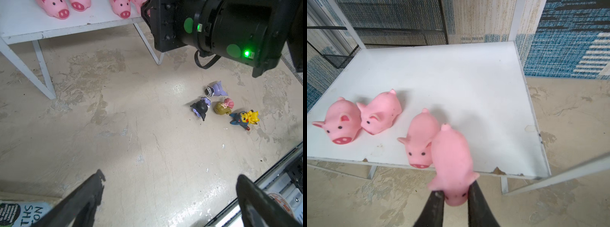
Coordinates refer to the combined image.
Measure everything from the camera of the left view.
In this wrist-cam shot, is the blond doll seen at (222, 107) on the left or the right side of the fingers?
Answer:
right
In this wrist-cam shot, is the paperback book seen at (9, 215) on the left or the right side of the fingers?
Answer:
left
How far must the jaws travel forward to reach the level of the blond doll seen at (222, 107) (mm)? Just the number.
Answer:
282
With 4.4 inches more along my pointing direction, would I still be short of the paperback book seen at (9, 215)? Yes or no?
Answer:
No.
